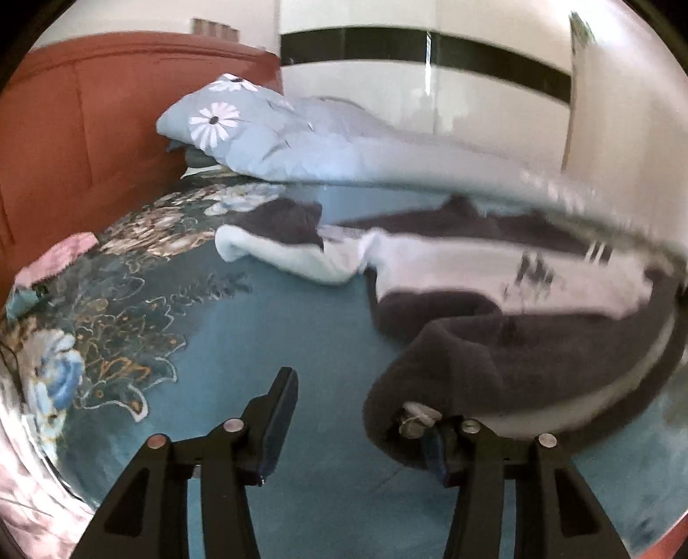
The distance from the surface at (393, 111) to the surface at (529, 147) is 99.4 cm.
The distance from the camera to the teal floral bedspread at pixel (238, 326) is 22.5 cm.
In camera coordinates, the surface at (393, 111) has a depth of 152.5 cm.
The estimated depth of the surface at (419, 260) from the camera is 26.6 cm.
